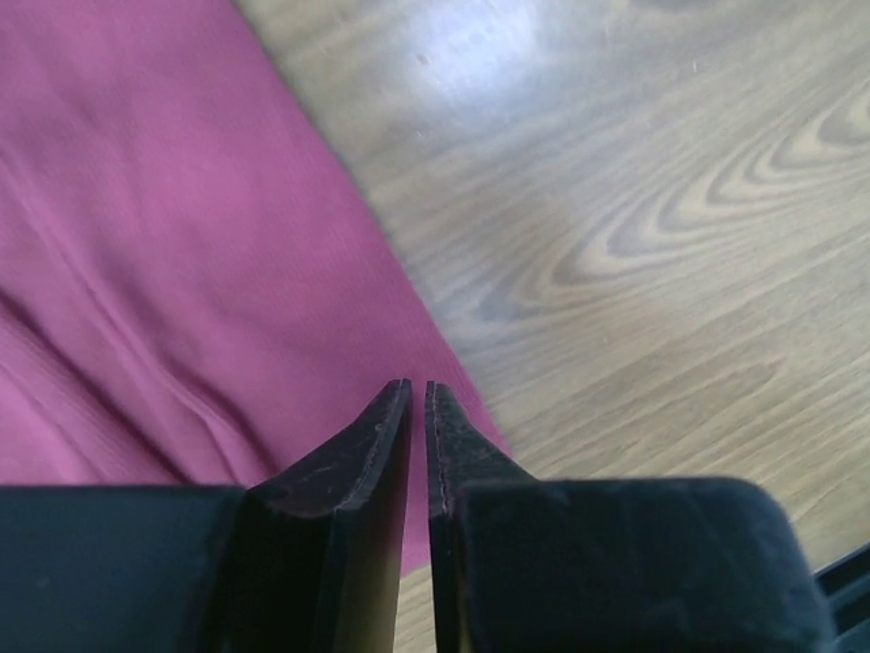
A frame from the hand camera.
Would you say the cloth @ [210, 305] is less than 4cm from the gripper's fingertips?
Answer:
No.
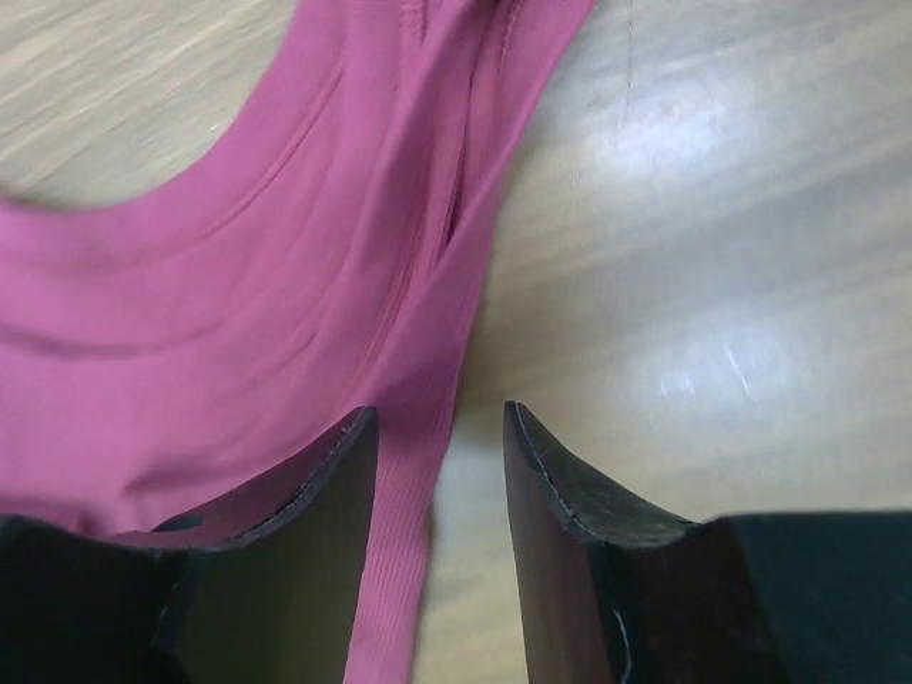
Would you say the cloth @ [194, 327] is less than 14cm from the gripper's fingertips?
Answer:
Yes.
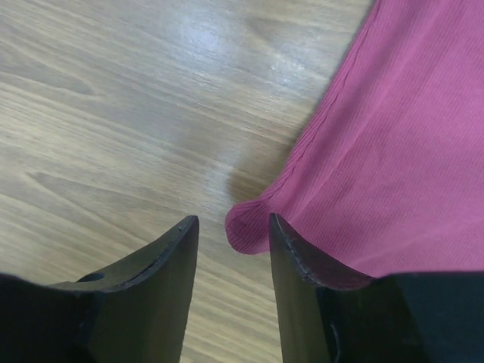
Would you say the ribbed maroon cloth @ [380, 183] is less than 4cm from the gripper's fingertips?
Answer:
No.
